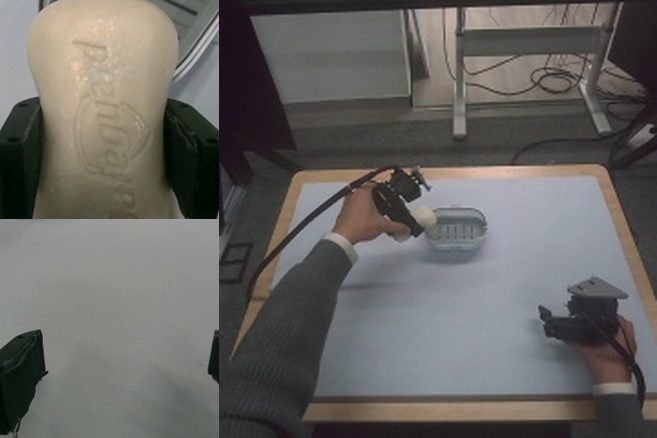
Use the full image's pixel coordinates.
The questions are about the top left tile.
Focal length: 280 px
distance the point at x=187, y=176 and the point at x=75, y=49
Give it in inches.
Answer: approximately 2.0 inches
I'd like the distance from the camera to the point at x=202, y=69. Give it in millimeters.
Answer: approximately 200 millimeters
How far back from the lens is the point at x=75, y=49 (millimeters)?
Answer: approximately 89 millimeters
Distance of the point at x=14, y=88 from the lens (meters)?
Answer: approximately 0.196 meters
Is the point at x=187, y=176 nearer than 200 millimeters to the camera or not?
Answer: yes
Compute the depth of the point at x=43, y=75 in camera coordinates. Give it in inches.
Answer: approximately 3.7 inches
